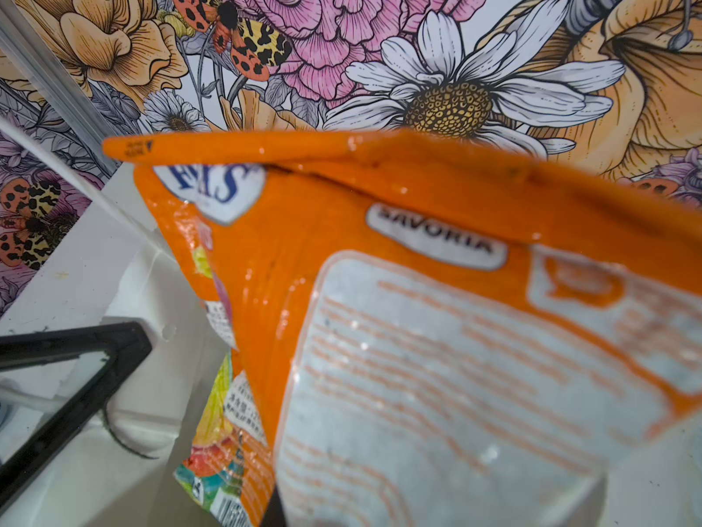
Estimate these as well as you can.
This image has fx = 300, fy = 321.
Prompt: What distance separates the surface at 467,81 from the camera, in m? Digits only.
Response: 0.352

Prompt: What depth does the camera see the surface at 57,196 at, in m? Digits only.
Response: 0.497

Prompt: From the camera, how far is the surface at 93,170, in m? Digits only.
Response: 0.552

